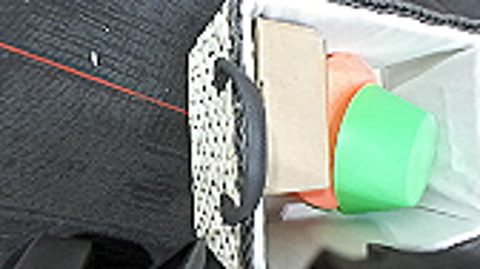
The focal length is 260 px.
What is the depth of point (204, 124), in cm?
30.9
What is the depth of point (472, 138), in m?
0.37
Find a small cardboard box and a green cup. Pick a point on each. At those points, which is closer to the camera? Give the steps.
Small cardboard box: pixel (290, 50), depth: about 25.8 cm
Green cup: pixel (387, 135), depth: about 33.0 cm
Comparison: 25.8 < 33.0
Answer: small cardboard box
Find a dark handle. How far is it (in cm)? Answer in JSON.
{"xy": [235, 213], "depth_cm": 21.3}
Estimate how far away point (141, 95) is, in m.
0.35
